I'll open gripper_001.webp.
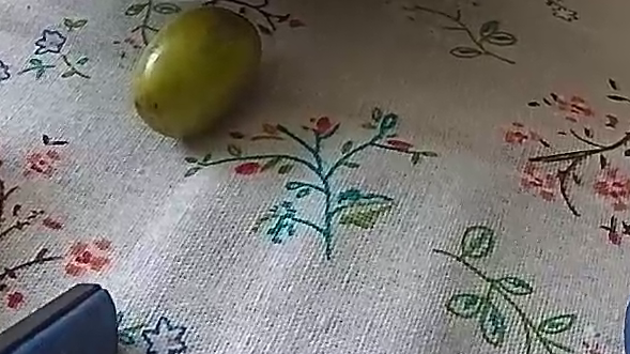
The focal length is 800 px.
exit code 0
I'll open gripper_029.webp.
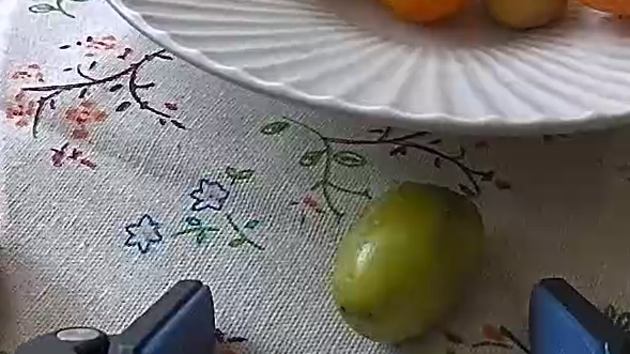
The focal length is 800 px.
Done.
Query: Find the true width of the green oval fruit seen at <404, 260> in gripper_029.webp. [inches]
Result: 1.4 inches.
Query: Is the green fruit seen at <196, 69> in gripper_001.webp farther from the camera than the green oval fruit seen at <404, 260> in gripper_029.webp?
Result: Yes.
